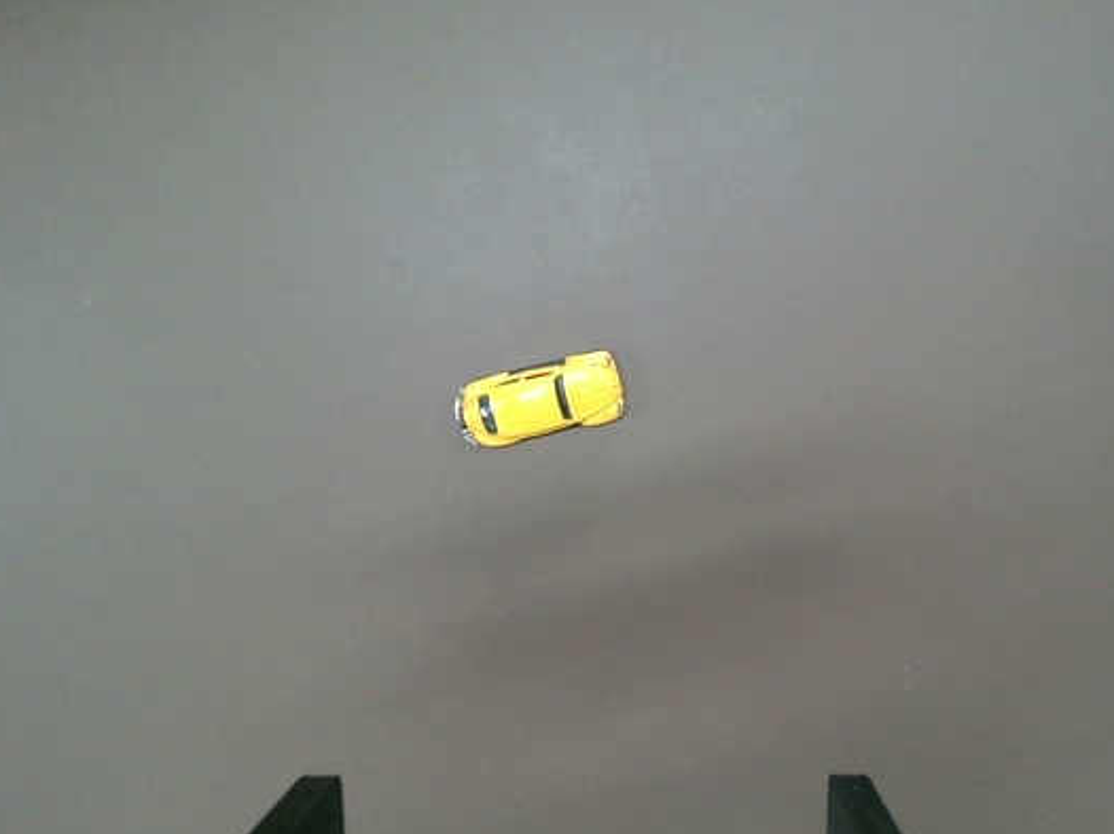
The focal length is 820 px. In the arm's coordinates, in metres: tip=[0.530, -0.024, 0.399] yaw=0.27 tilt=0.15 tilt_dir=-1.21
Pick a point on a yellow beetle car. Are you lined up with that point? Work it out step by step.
Yellow beetle car: pixel (509, 407)
Going straight down, the gripper lands at: (616, 432)
Error right in the picture ≈ -0.067 m
Error up in the picture ≈ 0.024 m
Picture right, in the arm's axes = (cos(yaw), sin(yaw)) = (cos(0.27), sin(0.27)) = (0.964, 0.267)
Picture up, in the arm's axes = (-sin(yaw), cos(yaw)) = (-0.267, 0.964)
Move = error right · picture right + error up · picture up = -0.067 · (0.964, 0.267) + 0.024 · (-0.267, 0.964) = (-0.071, 0.005) m
Goal = tip + move = (0.530, -0.024) + (-0.071, 0.005) = (0.459, -0.019) m
Distance to move = √((-0.071)² + 0.005²) = 0.071 m
Lined up (within 0.02 m)? 0.071 ≥ 0.02, so no
